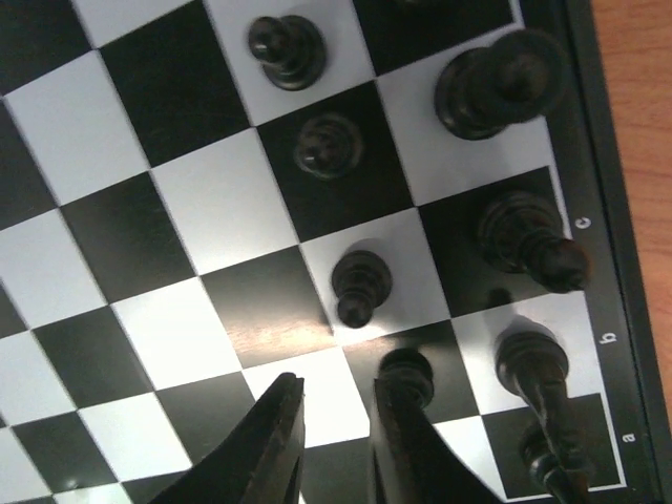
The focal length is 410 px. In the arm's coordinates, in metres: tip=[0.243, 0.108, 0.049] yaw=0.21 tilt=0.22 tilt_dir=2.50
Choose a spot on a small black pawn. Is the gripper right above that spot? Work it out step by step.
Small black pawn: at (360, 277)
Going straight down, the gripper lands at: (353, 350)
Offset right in the picture ≈ 0.003 m
Offset up in the picture ≈ 0.025 m
Picture right, in the arm's axes = (cos(yaw), sin(yaw)) = (cos(0.21), sin(0.21)) = (0.978, 0.208)
Picture up, in the arm's axes = (-sin(yaw), cos(yaw)) = (-0.208, 0.978)
Move = offset right * picture right + offset up * picture up = 0.003 * (0.978, 0.208) + 0.025 * (-0.208, 0.978) = (-0.002, 0.025) m
Goal = tip + move = (0.243, 0.108) + (-0.002, 0.025) = (0.241, 0.133) m
Length of the move = sqrt((-0.002)^2 + 0.025^2) = 0.025 m
Lined up (within 0.02 m)? 0.025 >= 0.02, so no
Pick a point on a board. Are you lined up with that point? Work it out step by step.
Board: at (171, 249)
Going straight down, the gripper lands at: (353, 350)
Offset right in the picture ≈ -0.051 m
Offset up in the picture ≈ 0.027 m
Picture right, in the arm's axes = (cos(yaw), sin(yaw)) = (cos(0.21), sin(0.21)) = (0.978, 0.208)
Picture up, in the arm's axes = (-sin(yaw), cos(yaw)) = (-0.208, 0.978)
Move = offset right * picture right + offset up * picture up = -0.051 * (0.978, 0.208) + 0.027 * (-0.208, 0.978) = (-0.055, 0.016) m
Goal = tip + move = (0.243, 0.108) + (-0.055, 0.016) = (0.188, 0.124) m
Length of the move = sqrt((-0.055)^2 + 0.016^2) = 0.057 m
Lined up (within 0.02 m)? 0.057 >= 0.02, so no
